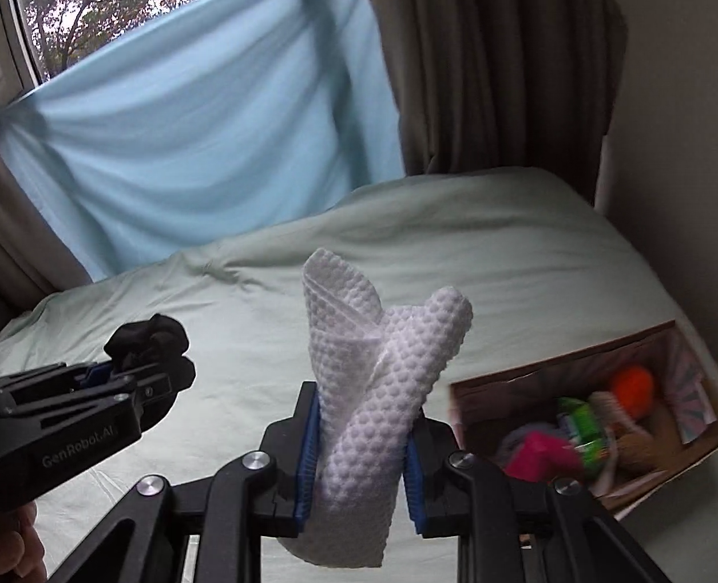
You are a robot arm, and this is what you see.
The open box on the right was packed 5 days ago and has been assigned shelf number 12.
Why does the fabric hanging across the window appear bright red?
It is light blue, not red.
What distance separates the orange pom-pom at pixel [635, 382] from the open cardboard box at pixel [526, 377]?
About 13.6 cm
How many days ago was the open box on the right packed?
The open box on the right was packed 5 days ago.
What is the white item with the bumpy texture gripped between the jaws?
A textured cloth
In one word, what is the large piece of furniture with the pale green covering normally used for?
Sleeping
